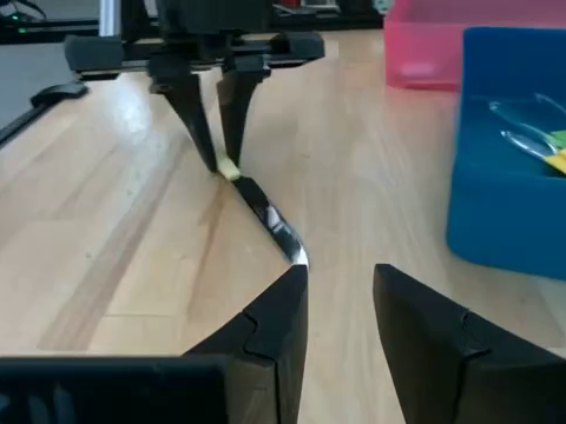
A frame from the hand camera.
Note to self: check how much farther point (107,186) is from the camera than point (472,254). ~9.5 cm
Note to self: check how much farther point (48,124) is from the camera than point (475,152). ~9.9 cm
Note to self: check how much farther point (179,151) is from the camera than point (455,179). ~15.4 cm
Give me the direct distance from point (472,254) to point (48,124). ~41.4 cm
